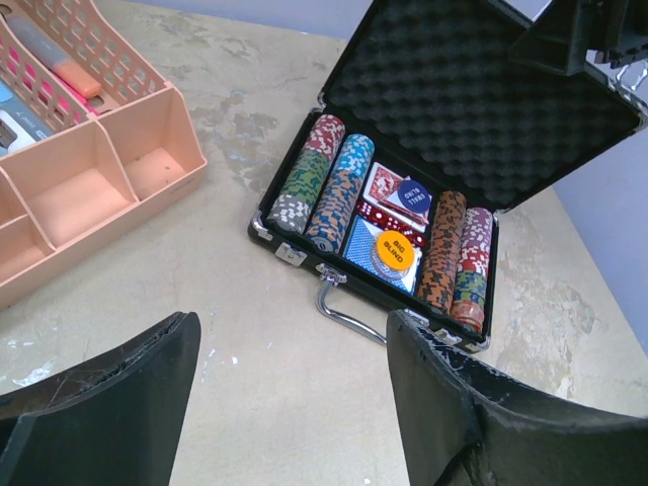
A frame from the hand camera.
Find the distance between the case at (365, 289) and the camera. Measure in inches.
18.1 inches
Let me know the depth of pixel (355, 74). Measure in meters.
0.524 meters
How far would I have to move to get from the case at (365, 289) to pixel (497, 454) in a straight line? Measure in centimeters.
39.9 centimeters
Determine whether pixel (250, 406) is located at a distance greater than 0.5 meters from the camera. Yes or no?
no
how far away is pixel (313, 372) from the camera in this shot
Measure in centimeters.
42.2 centimeters
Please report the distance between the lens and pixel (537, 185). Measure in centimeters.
57.0 centimeters
